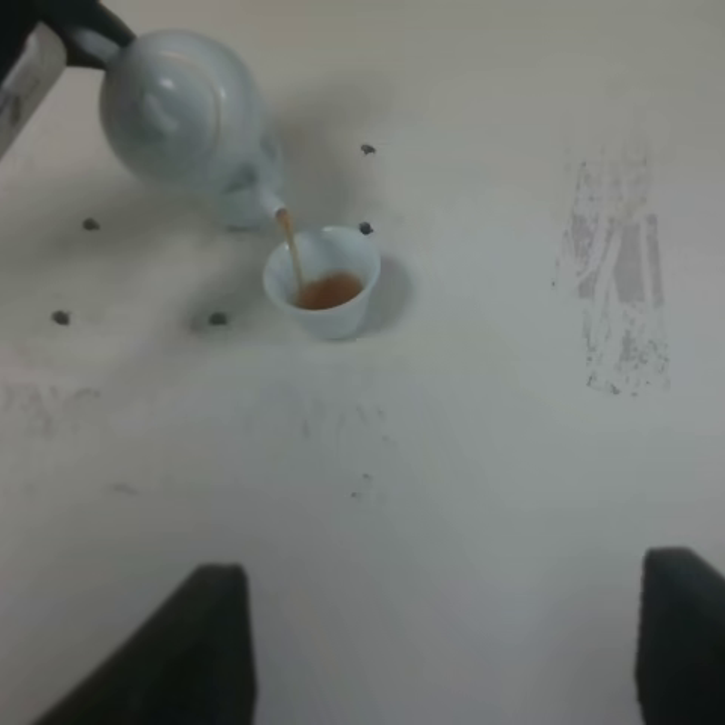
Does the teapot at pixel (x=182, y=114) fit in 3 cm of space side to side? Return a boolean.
false
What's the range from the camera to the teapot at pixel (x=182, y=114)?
16.0 in
